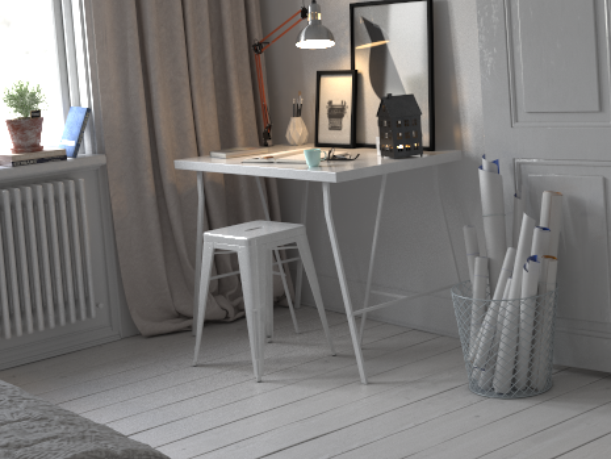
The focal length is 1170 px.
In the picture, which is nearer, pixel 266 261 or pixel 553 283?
pixel 553 283

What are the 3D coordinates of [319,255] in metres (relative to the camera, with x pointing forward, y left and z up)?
(5.44, -0.07, -0.12)

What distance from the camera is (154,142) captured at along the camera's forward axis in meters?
5.17

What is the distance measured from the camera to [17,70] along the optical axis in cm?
498

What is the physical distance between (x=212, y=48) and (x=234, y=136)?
424mm

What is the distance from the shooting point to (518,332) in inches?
157

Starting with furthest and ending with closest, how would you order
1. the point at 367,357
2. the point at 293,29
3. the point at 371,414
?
the point at 293,29 → the point at 367,357 → the point at 371,414

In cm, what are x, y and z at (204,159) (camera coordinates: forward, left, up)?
(494, 43, 30)

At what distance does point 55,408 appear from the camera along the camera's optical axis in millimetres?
2408

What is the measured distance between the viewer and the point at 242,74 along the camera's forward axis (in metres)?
5.38

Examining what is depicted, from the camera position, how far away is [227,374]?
4.56 metres

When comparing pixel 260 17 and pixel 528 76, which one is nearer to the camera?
pixel 528 76

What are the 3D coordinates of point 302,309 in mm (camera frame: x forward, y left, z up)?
(5488, 10, -369)

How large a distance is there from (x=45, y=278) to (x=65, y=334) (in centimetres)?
33

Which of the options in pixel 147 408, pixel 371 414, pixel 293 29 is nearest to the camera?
pixel 371 414

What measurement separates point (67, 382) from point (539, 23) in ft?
7.43

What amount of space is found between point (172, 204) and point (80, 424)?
2889mm

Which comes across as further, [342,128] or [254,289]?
[342,128]

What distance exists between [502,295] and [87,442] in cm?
219

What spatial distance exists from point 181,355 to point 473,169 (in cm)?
142

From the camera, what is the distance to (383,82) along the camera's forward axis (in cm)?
479

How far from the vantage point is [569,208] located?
4074mm

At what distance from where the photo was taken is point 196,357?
15.4ft
